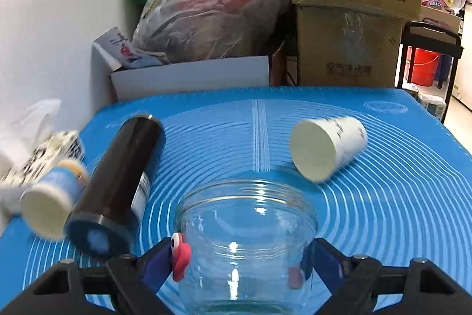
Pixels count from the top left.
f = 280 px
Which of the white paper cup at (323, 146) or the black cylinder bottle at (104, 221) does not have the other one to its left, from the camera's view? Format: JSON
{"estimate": "the black cylinder bottle"}

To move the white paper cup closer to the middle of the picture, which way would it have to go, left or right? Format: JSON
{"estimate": "left"}

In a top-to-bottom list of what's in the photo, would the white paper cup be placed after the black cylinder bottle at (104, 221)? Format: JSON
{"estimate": "no"}

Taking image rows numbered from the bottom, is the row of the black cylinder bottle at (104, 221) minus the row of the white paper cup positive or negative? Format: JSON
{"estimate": "negative"}

